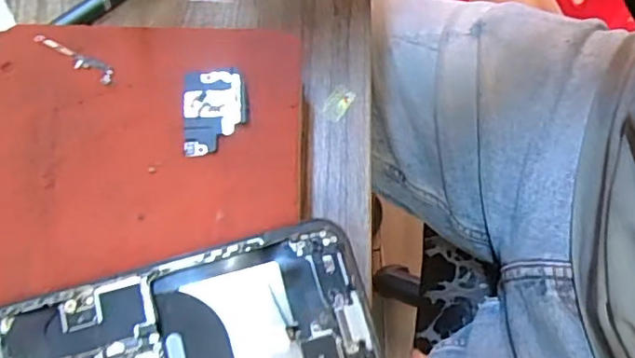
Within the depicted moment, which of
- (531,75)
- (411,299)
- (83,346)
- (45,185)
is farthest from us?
(411,299)

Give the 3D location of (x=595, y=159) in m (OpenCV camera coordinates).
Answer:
(0.189, -0.013, 0.392)

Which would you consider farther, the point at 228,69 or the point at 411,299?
the point at 411,299

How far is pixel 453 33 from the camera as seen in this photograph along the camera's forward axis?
452mm

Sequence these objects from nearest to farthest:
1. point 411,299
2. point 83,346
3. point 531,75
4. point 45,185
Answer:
point 83,346 → point 45,185 → point 531,75 → point 411,299

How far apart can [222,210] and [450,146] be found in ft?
0.952

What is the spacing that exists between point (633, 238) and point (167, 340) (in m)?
0.271

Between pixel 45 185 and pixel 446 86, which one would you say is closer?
pixel 45 185

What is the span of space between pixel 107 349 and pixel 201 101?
86 mm

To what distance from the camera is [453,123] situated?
0.444m

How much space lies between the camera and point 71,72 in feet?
0.675

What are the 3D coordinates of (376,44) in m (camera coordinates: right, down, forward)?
(0.049, -0.111, 0.474)

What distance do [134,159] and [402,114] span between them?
30.5cm

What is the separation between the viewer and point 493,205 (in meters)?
0.430

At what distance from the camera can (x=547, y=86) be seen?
422 millimetres

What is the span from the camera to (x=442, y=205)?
0.463 meters

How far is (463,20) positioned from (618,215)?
195mm

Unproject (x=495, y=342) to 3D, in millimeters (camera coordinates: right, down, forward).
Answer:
(126, 115, 406)

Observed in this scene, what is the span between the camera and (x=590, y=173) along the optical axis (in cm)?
39.1

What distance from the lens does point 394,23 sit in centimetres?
47.3

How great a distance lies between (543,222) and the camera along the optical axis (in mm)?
395

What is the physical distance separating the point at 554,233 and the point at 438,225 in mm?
113
